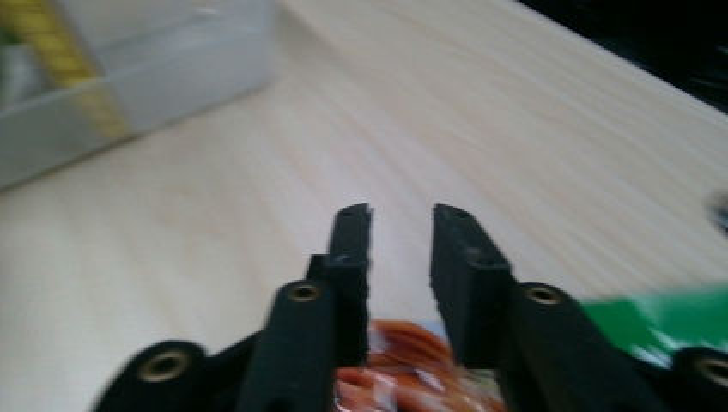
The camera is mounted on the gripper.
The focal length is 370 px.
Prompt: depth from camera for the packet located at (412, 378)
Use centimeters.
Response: 16.0

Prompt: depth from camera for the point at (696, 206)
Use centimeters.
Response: 22.2

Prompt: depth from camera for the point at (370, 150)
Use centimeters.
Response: 24.9

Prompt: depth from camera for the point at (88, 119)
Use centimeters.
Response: 22.8

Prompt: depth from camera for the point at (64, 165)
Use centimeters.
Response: 24.1

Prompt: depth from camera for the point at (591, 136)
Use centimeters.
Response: 25.5

